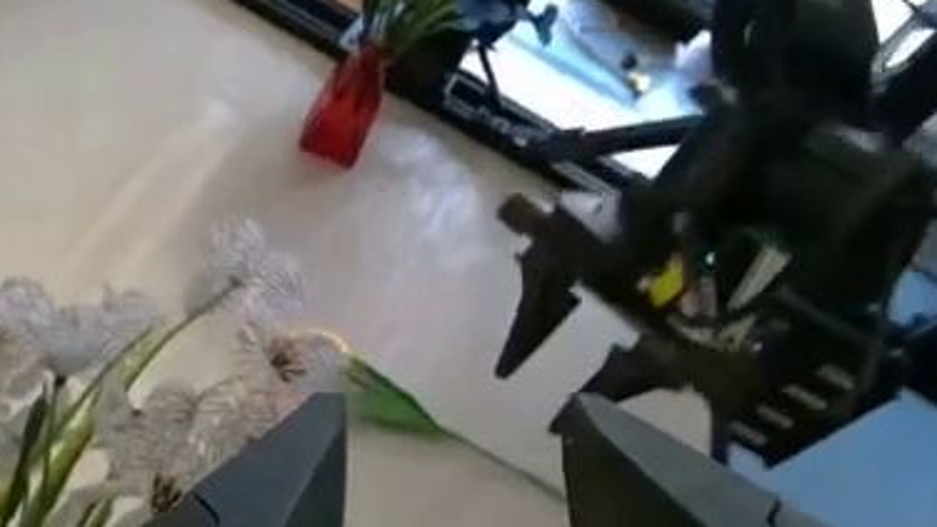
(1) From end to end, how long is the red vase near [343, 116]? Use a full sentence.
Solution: The estimated length of the red vase near [343, 116] is 103 millimeters.
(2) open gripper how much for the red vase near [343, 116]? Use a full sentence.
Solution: The width of the red vase near [343, 116] is 50 millimeters.
